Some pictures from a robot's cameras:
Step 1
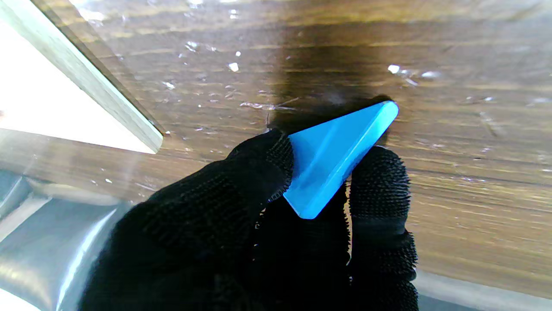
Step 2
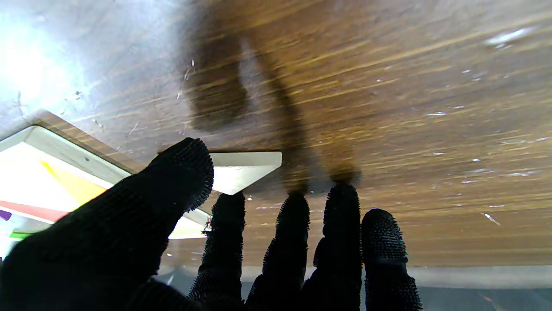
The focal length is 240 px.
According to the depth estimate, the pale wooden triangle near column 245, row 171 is 12 cm from the camera.
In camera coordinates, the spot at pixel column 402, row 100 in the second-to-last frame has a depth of 7 cm.
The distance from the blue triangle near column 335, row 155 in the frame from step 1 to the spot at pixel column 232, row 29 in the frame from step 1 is 5 cm.
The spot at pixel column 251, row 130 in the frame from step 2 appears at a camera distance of 11 cm.
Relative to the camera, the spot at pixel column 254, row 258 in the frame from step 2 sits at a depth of 40 cm.
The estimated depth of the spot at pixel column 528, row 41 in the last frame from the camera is 6 cm.
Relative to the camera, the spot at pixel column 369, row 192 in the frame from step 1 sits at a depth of 9 cm.
